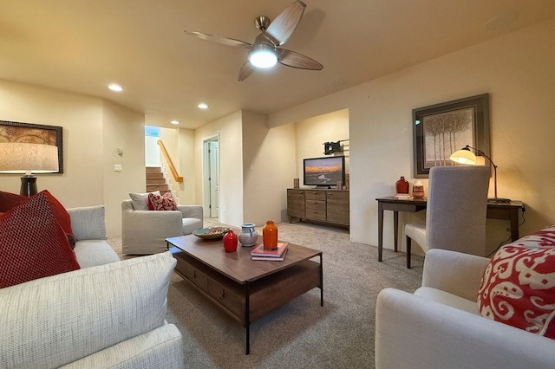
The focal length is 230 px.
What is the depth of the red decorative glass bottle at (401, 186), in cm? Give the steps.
Edge pixels: (402, 176), (402, 194)
Actual size ≈ 23.6 cm
Size in the image = 194 − 176 = 18 px
Depth = focal length × actual size ÷ size in the image = 230 × 23.6 ÷ 18 = 301.6 cm
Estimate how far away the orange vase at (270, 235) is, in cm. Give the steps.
Edge pixels: (270, 220), (270, 250)
Actual size ≈ 22.5 cm
Size in the image = 250 − 220 = 30 px
Depth = focal length × actual size ÷ size in the image = 230 × 22.5 ÷ 30 = 172.5 cm
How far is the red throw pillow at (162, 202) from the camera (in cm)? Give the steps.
Edge pixels: (148, 203), (176, 202)
Actual size ≈ 38.0 cm
Size in the image = √((176 − 148)² + (203 − 202)²) = 28 px
Depth = focal length × actual size ÷ size in the image = 230 × 38.0 ÷ 28 = 312.1 cm
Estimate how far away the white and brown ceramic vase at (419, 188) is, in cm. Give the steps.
Edge pixels: (418, 180), (418, 198)
Actual size ≈ 22.1 cm
Size in the image = 198 − 180 = 18 px
Depth = focal length × actual size ÷ size in the image = 230 × 22.1 ÷ 18 = 282.4 cm
